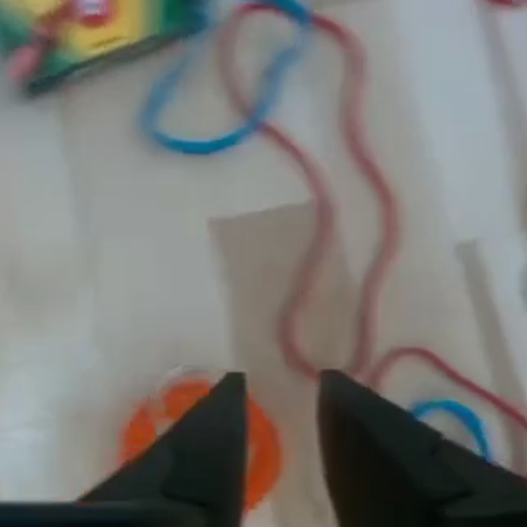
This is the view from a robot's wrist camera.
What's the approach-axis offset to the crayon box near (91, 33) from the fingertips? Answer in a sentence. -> Along the tool axis, the crayon box near (91, 33) sits beyond the tool tip by 4.1 inches.
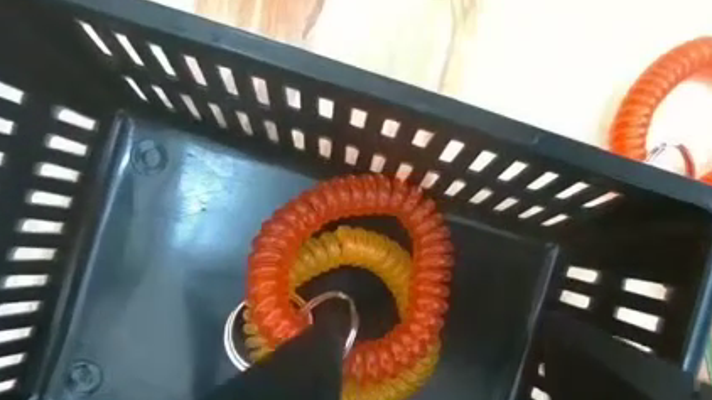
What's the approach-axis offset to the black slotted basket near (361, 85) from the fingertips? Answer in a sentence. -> Along the tool axis, the black slotted basket near (361, 85) sits beyond the tool tip by 0.4 inches.
